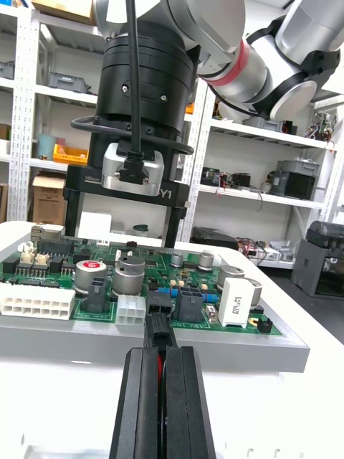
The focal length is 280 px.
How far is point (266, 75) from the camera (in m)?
0.416
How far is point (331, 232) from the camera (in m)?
2.496
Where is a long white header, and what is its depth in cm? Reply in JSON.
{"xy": [35, 301], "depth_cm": 14.0}
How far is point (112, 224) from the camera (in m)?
2.750
